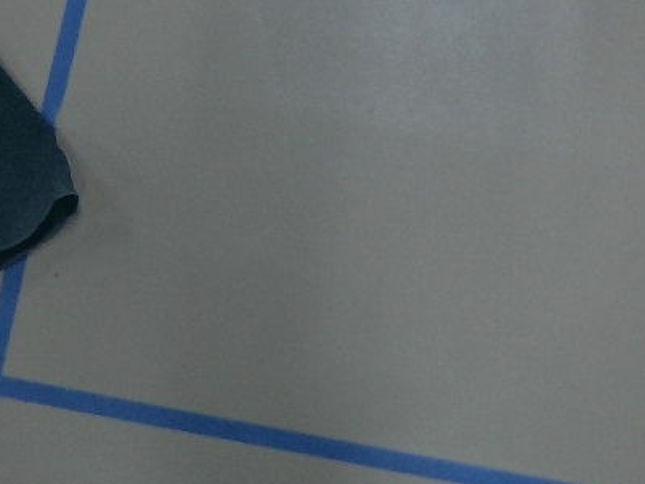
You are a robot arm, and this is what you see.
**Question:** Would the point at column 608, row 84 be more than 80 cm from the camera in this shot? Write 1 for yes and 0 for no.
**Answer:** 0

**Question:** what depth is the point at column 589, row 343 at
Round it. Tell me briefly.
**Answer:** Close to 36 cm.

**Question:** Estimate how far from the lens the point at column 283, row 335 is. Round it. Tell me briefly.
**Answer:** It's about 36 cm away.

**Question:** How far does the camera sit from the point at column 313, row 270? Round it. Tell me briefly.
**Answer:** About 36 cm.

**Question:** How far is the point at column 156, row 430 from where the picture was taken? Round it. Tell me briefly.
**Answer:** The depth is 37 cm.

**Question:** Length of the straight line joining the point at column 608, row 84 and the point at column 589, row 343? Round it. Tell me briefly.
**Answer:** Approximately 13 cm.

